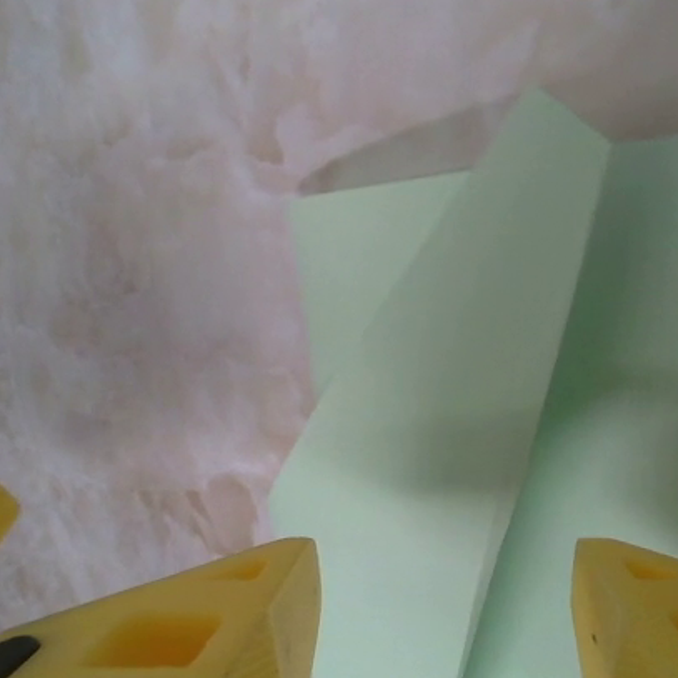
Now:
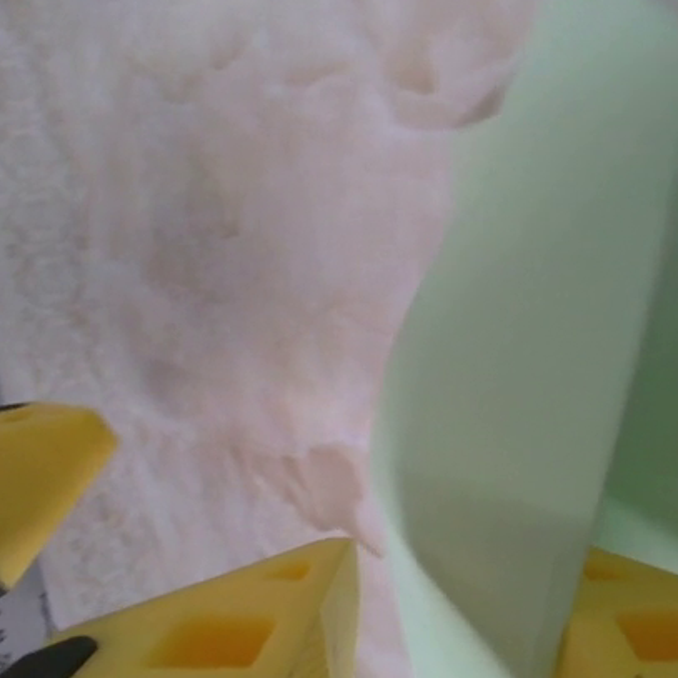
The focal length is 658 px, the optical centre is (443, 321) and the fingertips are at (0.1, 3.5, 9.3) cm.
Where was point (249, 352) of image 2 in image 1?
[151, 398]
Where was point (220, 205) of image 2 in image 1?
[119, 265]
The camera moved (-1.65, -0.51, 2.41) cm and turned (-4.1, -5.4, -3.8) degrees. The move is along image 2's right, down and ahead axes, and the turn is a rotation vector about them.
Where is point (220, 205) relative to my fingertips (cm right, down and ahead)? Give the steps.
Match in image 1: (119, 265)
Lens distortion: small, but the parallax is too slight for a reliable depth
Depth by eye ≈ 18.2 cm
Right of the camera = (x - centre x) · depth / focal length = (220 - 443) · 18.2 / 658 = -6.2 cm
Down from the camera = (y - centre y) · depth / focal length = (205 - 321) · 18.2 / 658 = -3.2 cm
From the fingertips = (right, down, depth) - fingertips = (-6.2, -3.2, 18.2) - (0.1, 3.5, 9.3) = (-6.3, -6.7, 8.9) cm
Between the fingers? no
